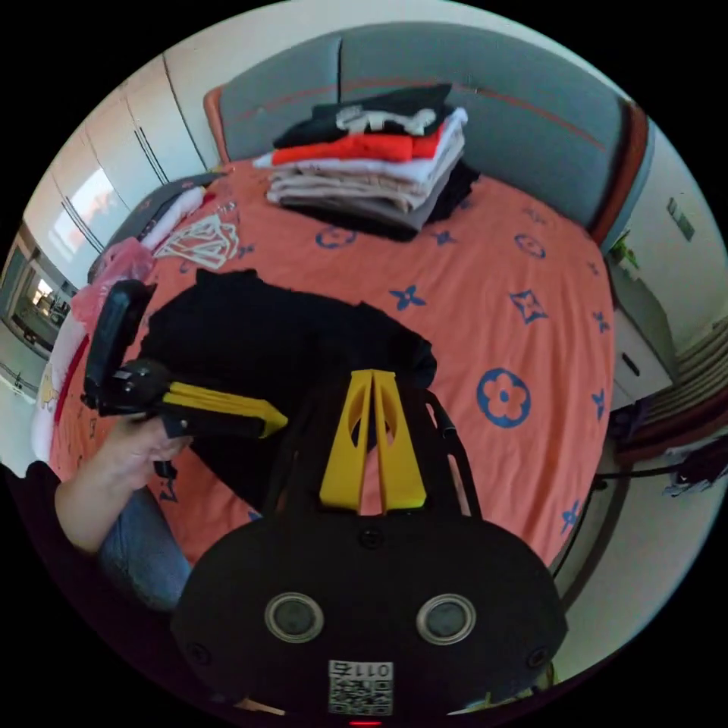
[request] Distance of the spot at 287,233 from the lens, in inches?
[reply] Depth: 14.5 in.
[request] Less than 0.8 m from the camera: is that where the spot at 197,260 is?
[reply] Yes
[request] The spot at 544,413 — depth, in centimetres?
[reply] It's about 20.9 cm away.
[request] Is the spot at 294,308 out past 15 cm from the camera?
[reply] Yes
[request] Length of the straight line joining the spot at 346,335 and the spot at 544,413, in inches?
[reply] Looks like 10.6 in.
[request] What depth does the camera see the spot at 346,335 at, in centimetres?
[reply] Roughly 25.2 cm from the viewpoint.
